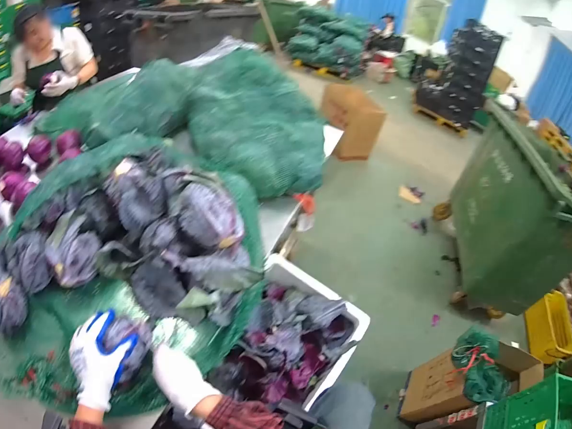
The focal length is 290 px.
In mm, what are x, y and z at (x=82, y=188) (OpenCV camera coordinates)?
(-507, -66, 609)

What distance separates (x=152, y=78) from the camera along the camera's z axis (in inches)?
37.67

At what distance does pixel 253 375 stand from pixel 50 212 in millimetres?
668

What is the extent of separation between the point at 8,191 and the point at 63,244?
1.263 ft

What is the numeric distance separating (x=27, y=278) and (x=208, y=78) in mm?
872

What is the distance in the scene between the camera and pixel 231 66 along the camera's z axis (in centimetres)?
101.0

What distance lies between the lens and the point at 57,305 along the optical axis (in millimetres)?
454

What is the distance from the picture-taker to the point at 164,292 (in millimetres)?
558

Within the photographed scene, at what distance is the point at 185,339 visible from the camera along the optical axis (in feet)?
1.62

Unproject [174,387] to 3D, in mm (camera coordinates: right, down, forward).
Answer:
(-160, 261, 362)

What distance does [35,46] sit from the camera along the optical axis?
0.92 meters

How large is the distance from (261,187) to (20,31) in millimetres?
1647

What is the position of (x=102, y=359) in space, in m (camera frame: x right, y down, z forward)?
(-0.275, 0.225, 0.346)

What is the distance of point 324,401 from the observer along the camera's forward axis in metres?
0.60

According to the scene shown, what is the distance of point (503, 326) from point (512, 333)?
17.0 centimetres

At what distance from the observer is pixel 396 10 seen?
18.071ft

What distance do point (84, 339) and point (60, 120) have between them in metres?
0.91

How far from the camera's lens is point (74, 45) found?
41.96 inches
